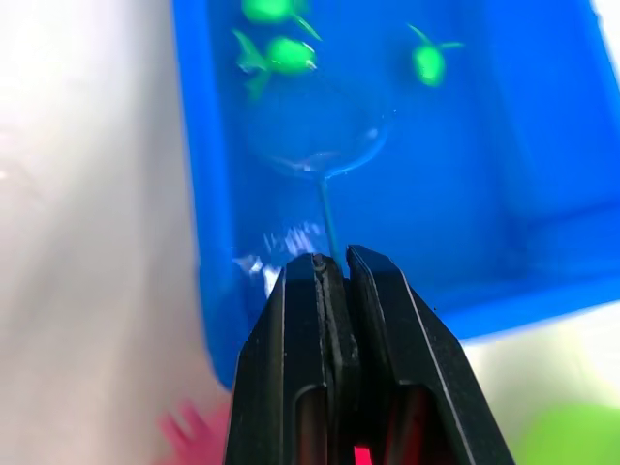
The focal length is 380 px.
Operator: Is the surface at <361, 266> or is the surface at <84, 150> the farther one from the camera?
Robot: surface at <84, 150>
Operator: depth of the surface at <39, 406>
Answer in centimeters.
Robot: 15.5
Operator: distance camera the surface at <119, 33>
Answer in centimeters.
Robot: 18.9
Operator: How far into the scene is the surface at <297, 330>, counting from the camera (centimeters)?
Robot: 6.2
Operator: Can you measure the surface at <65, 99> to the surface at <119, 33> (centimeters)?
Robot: 4.3
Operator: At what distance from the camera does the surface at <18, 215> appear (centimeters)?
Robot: 16.6
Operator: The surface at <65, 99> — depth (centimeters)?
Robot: 17.8
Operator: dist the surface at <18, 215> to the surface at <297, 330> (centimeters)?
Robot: 16.5
